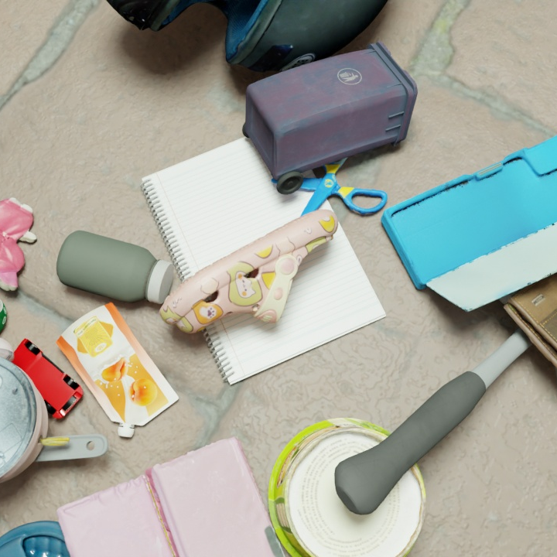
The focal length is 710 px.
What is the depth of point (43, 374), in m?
0.697
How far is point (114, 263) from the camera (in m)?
0.690
